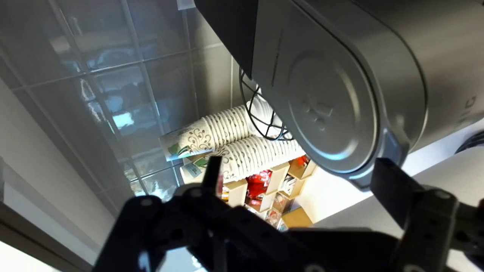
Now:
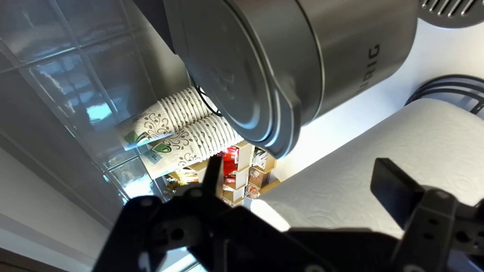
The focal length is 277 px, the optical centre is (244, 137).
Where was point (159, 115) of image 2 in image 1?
[203, 131]
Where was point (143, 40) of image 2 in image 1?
[198, 60]
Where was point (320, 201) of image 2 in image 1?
hidden
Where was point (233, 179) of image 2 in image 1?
[259, 201]
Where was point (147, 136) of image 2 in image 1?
[189, 149]
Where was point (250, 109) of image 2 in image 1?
[345, 143]
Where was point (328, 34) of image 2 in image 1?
[436, 83]
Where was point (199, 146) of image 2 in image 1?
[238, 165]
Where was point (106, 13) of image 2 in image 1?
[171, 32]
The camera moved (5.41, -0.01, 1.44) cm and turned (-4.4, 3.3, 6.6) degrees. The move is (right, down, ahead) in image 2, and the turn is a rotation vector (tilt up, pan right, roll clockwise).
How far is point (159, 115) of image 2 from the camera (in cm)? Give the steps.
Same point in image 1: (203, 131)
Lens distortion: small
With the camera's turn undone = (203, 131) rotated by (4.4, -3.3, -6.6) degrees = (185, 115)
Parallax in x = 185 - 159 = 26 px
Pixels from centre = 185 - 244 = -59 px
Depth = (focal length * move right - pixels from centre * move ahead) / parallax = (277 * 5.41 - (-59) * 1.44) / 26 = (1498.57 - (-84.96)) / 26 = 1583.53 / 26 = 60.9 cm
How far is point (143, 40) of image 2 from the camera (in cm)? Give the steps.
Same point in image 1: (198, 60)
Lens distortion: small
With the camera's turn undone = (198, 60) rotated by (4.4, -3.3, -6.6) degrees = (170, 42)
Parallax in x = 170 - 143 = 27 px
Pixels from centre = 170 - 244 = -74 px
Depth = (focal length * move right - pixels from centre * move ahead) / parallax = (277 * 5.41 - (-74) * 1.44) / 27 = (1498.57 - (-106.56)) / 27 = 1605.13 / 27 = 59.4 cm
